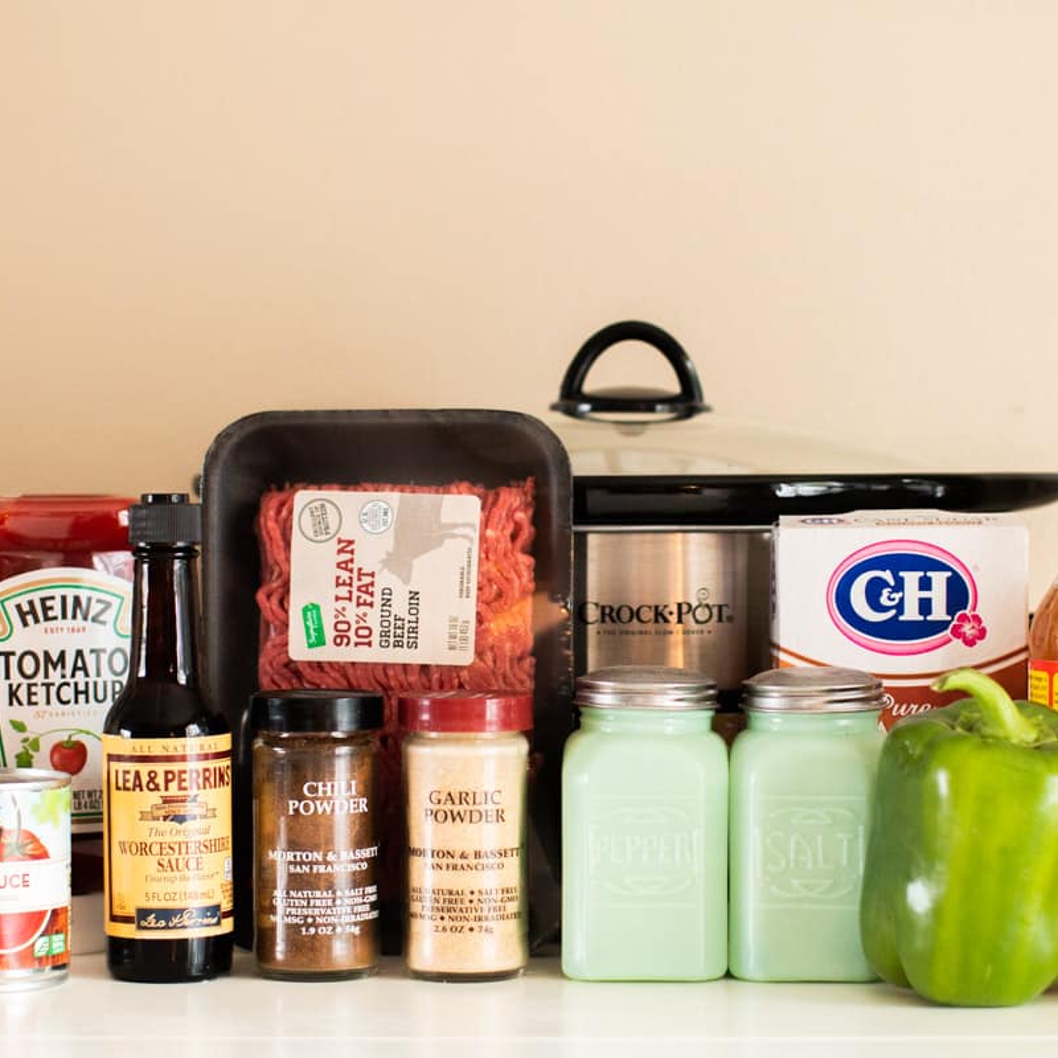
Next: overall length of the black meat tray. No need to be exact. Say it as you would aloud. Answer: two hundred thirty-four millimetres
Give your best guess for how wide the black meat tray is. No need to be exact. Say it as you would aloud. Answer: one hundred sixty-one millimetres
how long the ground beef package in real life
No need to be exact. Say it as you would aloud. Answer: two hundred thirty millimetres
Guess the length of the worcestershire sauce bottle at (164,774). No need to be exact. Say it as you would aloud. Answer: one hundred eighty-six millimetres
